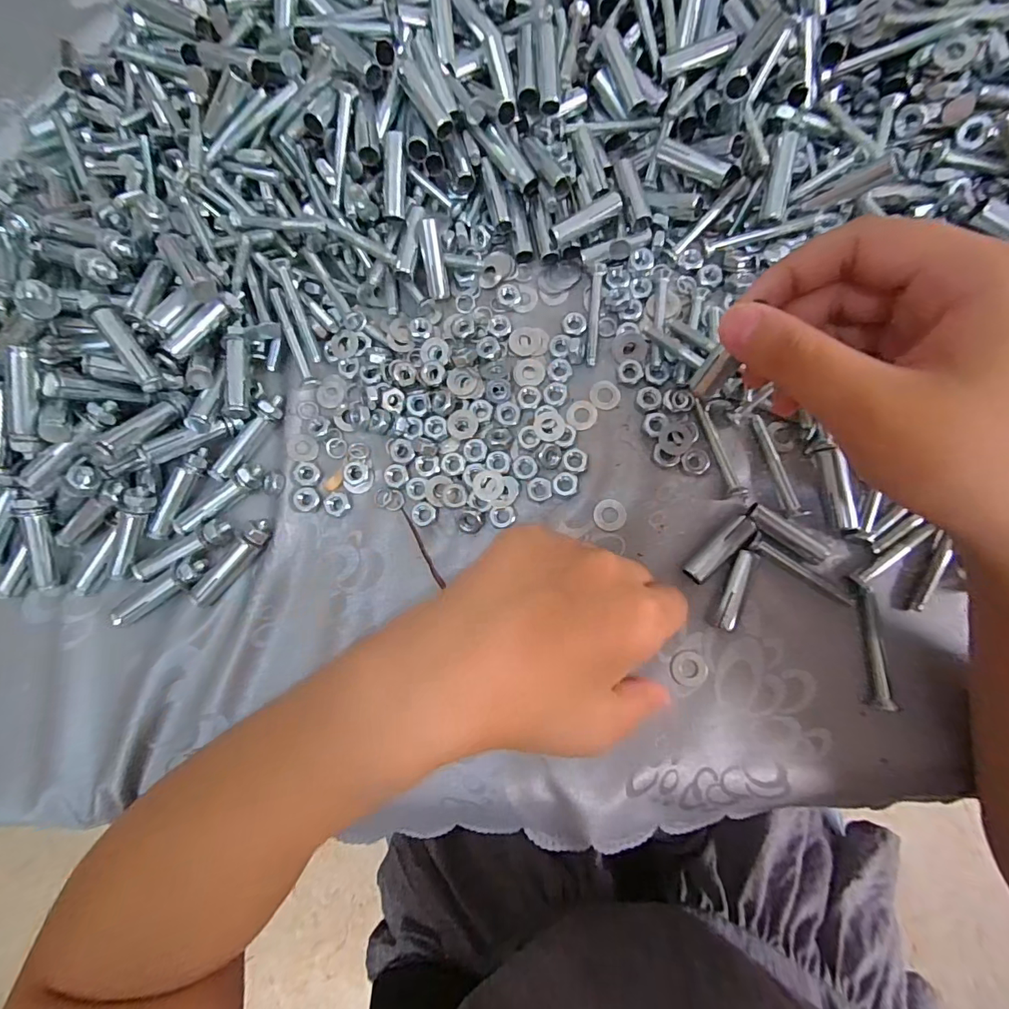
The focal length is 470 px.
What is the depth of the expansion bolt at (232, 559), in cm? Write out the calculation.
Edge pixels: (268, 521), (198, 606)
Real size ≈ 5.8 cm
Apparent size = √((268 - 198)² + (606 - 521)²) = 110 px
Depth = focal length × real size / apparent size = 470 × 5.8 / 110 = 24.8 cm
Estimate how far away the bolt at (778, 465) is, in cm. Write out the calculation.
Edge pixels: (754, 414), (795, 516)
Real size ≈ 5.5 cm
Apparent size = √((795 - 754)² + (516 - 414)²) = 110 px
Depth = focal length × real size / apparent size = 470 × 5.5 / 110 = 23.5 cm
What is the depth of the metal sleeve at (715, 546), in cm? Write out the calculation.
Edge pixels: (688, 578), (752, 519)
Real size ≈ 4.3 cm
Apparent size = √((752 - 688)² + (578 - 519)²) = 87 px
Depth = focal length × real size / apparent size = 470 × 4.3 / 87 = 23.2 cm
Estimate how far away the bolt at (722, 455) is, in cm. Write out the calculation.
Edge pixels: (694, 400), (742, 498)
Real size ≈ 5.5 cm
Apparent size = √((742 - 694)² + (498 - 400)²) = 109 px
Depth = focal length × real size / apparent size = 470 × 5.5 / 109 = 23.7 cm
